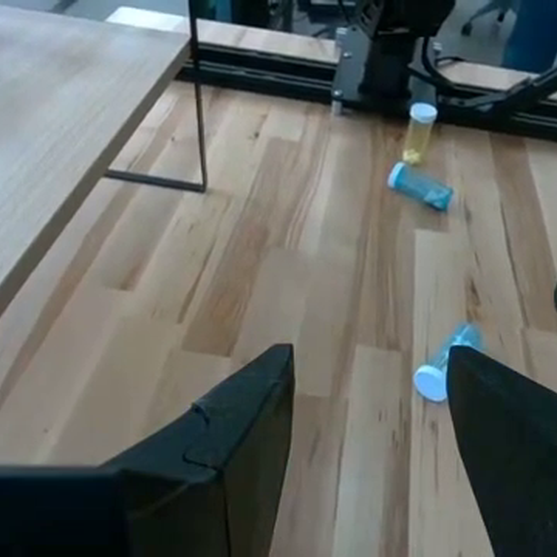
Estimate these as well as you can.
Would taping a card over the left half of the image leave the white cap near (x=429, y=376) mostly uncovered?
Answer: Yes.
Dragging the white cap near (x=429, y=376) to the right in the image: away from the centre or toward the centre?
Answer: Away from the centre.
